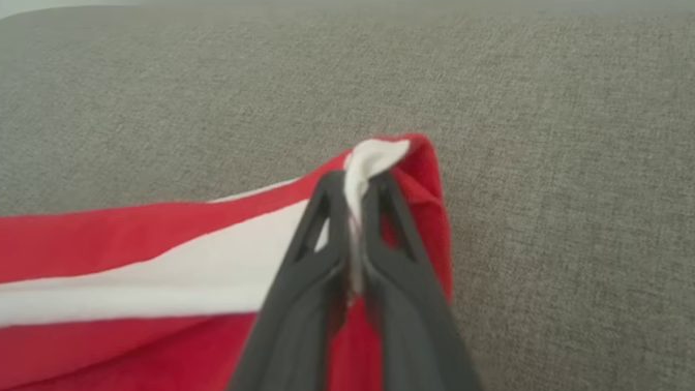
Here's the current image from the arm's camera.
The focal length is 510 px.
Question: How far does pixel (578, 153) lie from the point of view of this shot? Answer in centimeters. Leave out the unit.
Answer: 14.1

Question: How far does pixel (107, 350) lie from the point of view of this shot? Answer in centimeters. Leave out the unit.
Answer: 15.7

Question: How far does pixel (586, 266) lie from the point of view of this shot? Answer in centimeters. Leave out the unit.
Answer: 12.4

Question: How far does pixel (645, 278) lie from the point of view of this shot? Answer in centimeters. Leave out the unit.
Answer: 11.8

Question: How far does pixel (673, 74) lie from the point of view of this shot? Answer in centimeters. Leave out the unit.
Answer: 14.8

